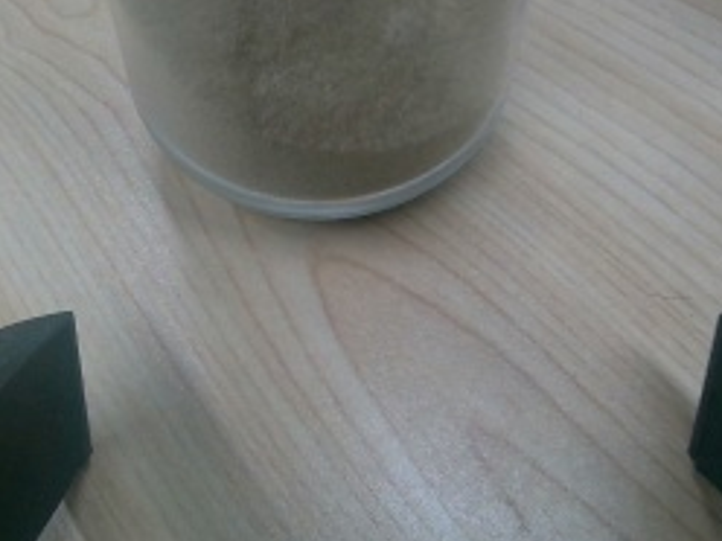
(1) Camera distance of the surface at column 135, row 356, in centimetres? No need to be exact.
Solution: It's roughly 9 centimetres from the lens.
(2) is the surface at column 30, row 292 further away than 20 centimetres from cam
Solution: no
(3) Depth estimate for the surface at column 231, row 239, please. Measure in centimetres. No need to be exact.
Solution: Close to 10 centimetres.
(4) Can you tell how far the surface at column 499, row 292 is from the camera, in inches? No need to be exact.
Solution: 4 inches from the camera.
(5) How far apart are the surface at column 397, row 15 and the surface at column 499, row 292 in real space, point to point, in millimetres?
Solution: My estimate is 41 millimetres.
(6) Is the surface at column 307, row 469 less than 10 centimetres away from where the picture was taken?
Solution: yes
